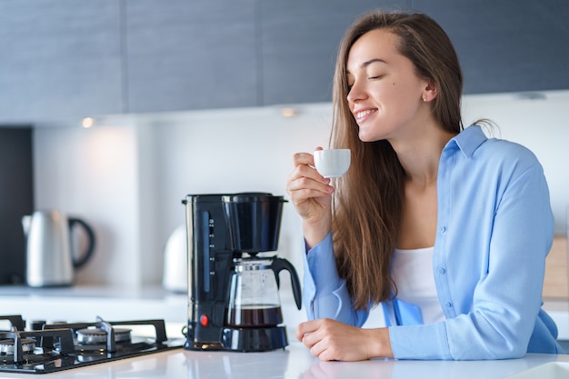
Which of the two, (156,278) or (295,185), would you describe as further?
(156,278)

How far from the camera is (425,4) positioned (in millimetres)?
3012

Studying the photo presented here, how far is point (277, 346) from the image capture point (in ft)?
5.91

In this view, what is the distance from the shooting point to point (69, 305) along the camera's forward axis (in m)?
3.33

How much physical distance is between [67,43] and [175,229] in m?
0.87

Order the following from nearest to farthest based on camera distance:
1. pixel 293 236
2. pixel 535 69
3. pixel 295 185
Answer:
pixel 295 185 → pixel 535 69 → pixel 293 236

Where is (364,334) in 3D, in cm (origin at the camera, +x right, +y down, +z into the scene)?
(15, 26, 165)

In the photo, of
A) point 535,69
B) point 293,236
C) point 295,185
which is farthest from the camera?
point 293,236

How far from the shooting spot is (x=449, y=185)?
5.99 feet

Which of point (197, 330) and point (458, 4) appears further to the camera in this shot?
point (458, 4)

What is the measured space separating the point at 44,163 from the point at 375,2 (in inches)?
68.0

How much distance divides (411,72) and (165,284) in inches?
71.4

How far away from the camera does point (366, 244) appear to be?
1.92 m

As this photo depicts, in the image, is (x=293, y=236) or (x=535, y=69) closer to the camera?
(x=535, y=69)

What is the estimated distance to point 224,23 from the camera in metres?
3.32

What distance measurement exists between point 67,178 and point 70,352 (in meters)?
2.32

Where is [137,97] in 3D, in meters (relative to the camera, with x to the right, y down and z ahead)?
(-0.56, -0.35, 3.47)

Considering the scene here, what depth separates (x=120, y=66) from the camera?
11.5 feet

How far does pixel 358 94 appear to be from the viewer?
6.18 feet

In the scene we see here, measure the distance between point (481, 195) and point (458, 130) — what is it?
264 mm

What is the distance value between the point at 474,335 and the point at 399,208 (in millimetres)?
479

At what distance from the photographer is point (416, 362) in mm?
1602

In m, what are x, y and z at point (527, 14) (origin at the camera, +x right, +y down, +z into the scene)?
(0.77, -0.55, 2.89)
